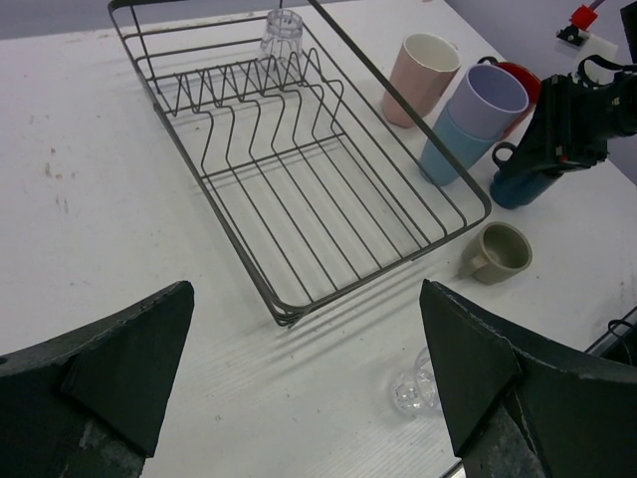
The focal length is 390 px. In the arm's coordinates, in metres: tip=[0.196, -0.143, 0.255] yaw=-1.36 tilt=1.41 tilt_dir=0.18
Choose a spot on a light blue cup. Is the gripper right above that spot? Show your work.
Light blue cup: pixel (468, 148)
Where the gripper would land: (256, 412)
Offset right in the picture ≈ 0.223 m
Offset up in the picture ≈ 0.289 m
Picture right, in the arm's axes = (cos(yaw), sin(yaw)) = (cos(-1.36), sin(-1.36)) = (0.209, -0.978)
Picture up, in the arm's axes = (-sin(yaw), cos(yaw)) = (0.978, 0.209)
Move = offset right · picture right + offset up · picture up = 0.223 · (0.209, -0.978) + 0.289 · (0.978, 0.209) = (0.329, -0.158) m
Goal = tip + move = (0.196, -0.143) + (0.329, -0.158) = (0.525, -0.301) m
Length of the move = √(0.329² + (-0.158)²) = 0.365 m
Lined up (within 0.02 m)? 0.365 ≥ 0.02, so no
